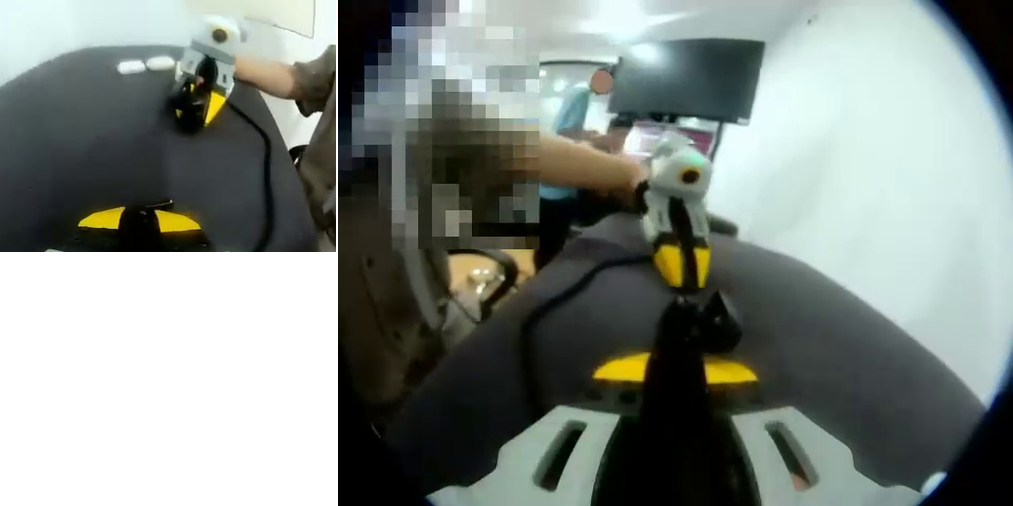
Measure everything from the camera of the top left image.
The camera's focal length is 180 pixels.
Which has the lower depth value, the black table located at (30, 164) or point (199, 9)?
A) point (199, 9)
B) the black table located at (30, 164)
B) the black table located at (30, 164)
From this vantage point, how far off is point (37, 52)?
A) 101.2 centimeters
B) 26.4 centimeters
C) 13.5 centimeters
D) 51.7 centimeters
D) 51.7 centimeters
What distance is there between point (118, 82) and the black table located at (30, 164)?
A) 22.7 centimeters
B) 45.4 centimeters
A) 22.7 centimeters
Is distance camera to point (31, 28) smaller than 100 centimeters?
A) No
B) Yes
B) Yes
